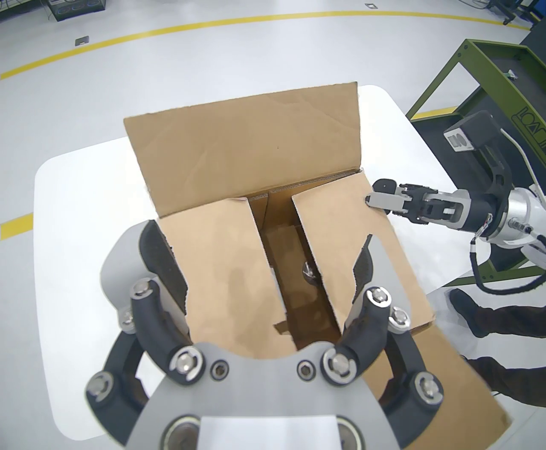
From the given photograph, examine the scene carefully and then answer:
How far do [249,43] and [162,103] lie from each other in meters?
0.960

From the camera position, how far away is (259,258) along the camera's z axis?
0.254 m

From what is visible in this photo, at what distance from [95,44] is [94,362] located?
92.44 inches

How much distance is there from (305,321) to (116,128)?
1.540 metres

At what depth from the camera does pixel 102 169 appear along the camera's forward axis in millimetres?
456

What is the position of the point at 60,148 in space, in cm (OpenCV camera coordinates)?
(-124.2, -47.4, 114.3)

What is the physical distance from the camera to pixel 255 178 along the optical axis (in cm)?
28.4

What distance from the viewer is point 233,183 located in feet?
0.911

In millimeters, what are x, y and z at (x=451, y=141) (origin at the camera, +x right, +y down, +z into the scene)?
(250, -116, 257)

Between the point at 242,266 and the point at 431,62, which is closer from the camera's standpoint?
the point at 242,266

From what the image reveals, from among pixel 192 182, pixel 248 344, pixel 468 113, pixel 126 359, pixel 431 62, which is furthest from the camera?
pixel 431 62

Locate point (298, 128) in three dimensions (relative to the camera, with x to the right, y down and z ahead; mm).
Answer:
(46, -138, 282)

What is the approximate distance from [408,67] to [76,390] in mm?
2811

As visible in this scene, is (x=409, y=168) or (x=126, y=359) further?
(x=409, y=168)

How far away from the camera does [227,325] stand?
227 millimetres

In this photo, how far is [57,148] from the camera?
1.143m

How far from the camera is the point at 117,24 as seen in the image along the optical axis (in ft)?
5.217

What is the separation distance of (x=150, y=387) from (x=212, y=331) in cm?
23.4

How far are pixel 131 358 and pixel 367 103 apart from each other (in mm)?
758

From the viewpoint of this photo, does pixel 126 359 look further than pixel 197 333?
No

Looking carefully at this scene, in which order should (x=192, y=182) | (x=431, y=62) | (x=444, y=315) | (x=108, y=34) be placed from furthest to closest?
(x=431, y=62), (x=108, y=34), (x=444, y=315), (x=192, y=182)

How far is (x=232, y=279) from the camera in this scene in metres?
0.244

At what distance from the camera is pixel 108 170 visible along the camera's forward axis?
0.456m
